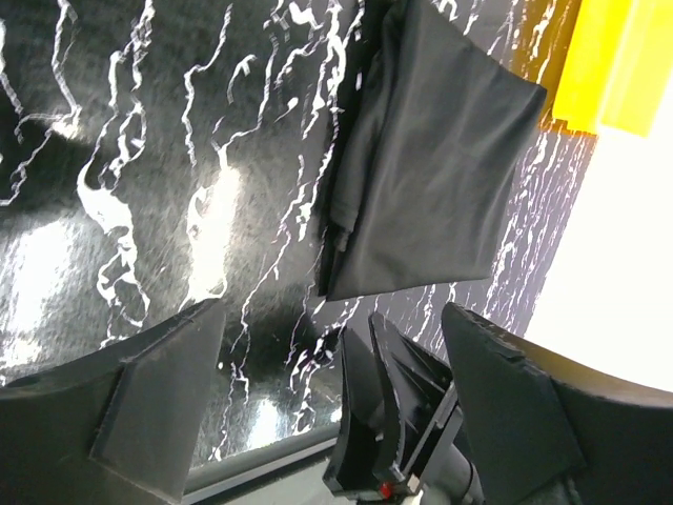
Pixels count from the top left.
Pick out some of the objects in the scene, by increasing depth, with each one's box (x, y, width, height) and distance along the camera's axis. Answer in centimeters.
1. black folded cloth: [327, 0, 219, 300], 32.6 cm
2. yellow plastic object: [552, 0, 121, 136], 68.6 cm

